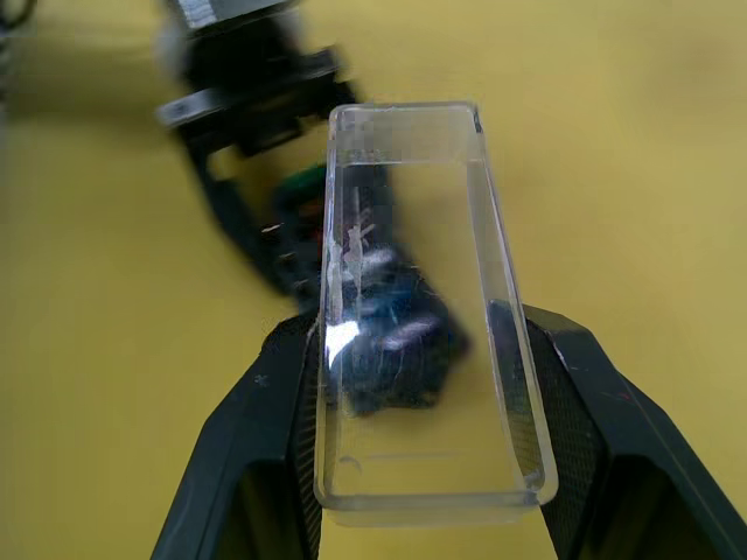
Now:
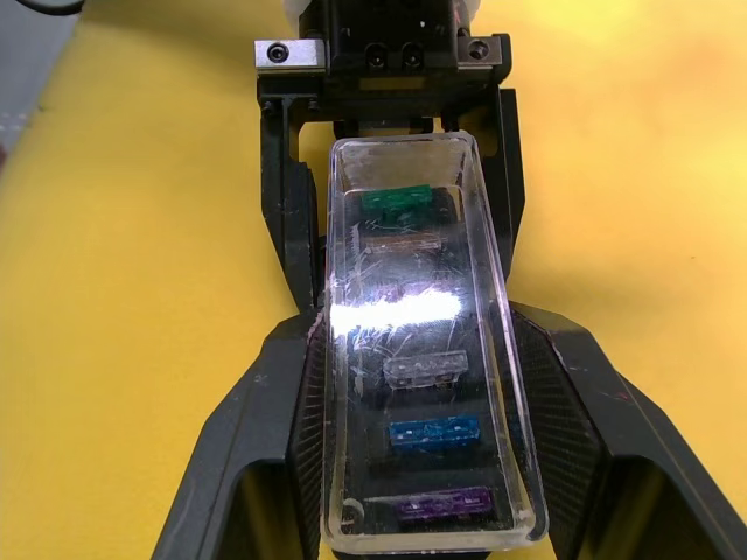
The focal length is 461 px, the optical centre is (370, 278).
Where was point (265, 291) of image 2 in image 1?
[205, 301]
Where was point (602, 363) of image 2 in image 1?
on the gripper
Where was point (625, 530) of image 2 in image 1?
on the gripper
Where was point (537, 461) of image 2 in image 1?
on the gripper
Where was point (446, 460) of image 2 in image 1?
moved
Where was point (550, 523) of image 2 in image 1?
on the gripper
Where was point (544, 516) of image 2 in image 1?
on the gripper
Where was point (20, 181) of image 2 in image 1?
out of view
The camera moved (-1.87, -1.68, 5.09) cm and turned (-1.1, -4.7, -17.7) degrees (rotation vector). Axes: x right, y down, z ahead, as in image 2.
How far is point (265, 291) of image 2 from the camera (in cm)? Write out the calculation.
Match in image 1: (205, 301)
Lens distortion: small
Without the rotation = (205, 301) rotated by (1.1, 4.7, 17.7) degrees = (248, 248)
Parallax in y = 248 - 291 = -43 px
Pixels from centre = 248 - 278 = -30 px
Depth = (focal length × move down - pixels from centre × move ahead) / parallax = (461 × (-1.68) - (-30) × 5.09) / (-43) = (-774.48 - (-152.7)) / (-43) = -621.78 / (-43) = 14.5 cm
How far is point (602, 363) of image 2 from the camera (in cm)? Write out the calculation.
Match in image 1: it moves with the camera, so can't triangulate
Depth ≈ 7.0 cm
